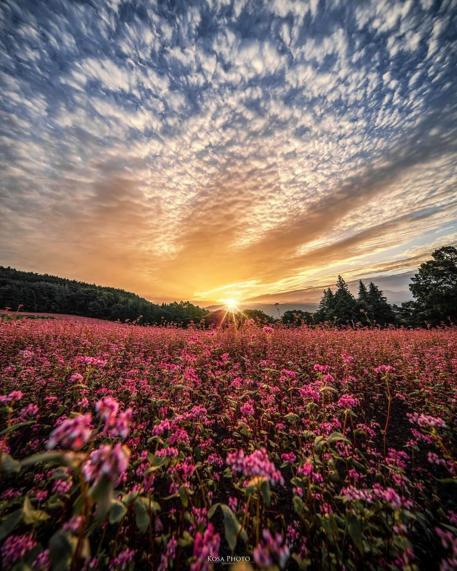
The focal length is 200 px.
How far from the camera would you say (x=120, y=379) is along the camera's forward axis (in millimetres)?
5215

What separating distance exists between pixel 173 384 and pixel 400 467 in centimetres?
396

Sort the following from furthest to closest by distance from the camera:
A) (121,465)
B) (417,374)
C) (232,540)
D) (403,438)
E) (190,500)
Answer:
(417,374)
(403,438)
(190,500)
(232,540)
(121,465)

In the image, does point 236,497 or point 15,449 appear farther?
point 15,449

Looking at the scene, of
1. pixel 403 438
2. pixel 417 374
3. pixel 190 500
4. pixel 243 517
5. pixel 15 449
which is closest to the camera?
pixel 243 517

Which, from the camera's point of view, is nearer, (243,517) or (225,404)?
(243,517)

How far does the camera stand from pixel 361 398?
4.94m

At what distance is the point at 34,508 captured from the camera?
7.40ft

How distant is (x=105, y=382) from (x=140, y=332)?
18.0 feet

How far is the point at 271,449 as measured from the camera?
11.1 ft

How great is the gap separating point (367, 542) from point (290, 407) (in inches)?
85.3

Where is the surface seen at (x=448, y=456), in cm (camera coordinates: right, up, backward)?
(268, -208, -249)

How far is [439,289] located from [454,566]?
34.4 meters

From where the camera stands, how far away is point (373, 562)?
76.7 inches

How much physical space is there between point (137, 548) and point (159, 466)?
4.16 feet

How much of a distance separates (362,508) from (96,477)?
8.53 feet

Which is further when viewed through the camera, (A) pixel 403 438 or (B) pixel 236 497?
(A) pixel 403 438

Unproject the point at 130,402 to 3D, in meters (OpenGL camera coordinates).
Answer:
(-2.02, -2.40, -4.21)

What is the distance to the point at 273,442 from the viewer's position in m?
3.46

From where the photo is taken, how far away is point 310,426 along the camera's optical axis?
3641 mm

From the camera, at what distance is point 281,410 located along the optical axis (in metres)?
4.28

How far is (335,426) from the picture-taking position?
3318 mm

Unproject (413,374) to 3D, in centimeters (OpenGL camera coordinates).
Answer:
(484, -235, -536)
